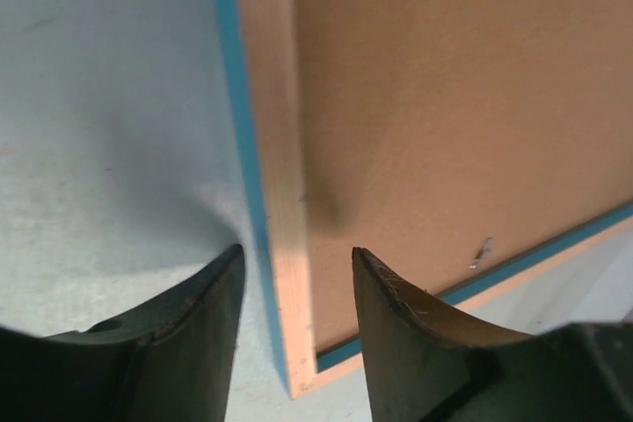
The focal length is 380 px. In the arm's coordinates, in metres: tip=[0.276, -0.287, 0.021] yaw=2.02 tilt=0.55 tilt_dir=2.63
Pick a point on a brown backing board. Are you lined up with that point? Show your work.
Brown backing board: pixel (486, 105)
Going straight down, the gripper lands at: (294, 257)
Error right in the image ≈ 0.095 m
Error up in the image ≈ 0.046 m
Image right, in the arm's axes = (cos(yaw), sin(yaw)) = (cos(2.02), sin(2.02)) = (-0.434, 0.901)
Image up, in the arm's axes = (-sin(yaw), cos(yaw)) = (-0.901, -0.434)
Move = error right × image right + error up × image up = 0.095 × (-0.434, 0.901) + 0.046 × (-0.901, -0.434) = (-0.083, 0.066) m
Goal = tip + move = (0.276, -0.287) + (-0.083, 0.066) = (0.193, -0.221) m
Length of the move = √((-0.083)² + 0.066²) = 0.106 m
Lined up (within 0.02 m)? 0.106 ≥ 0.02, so no
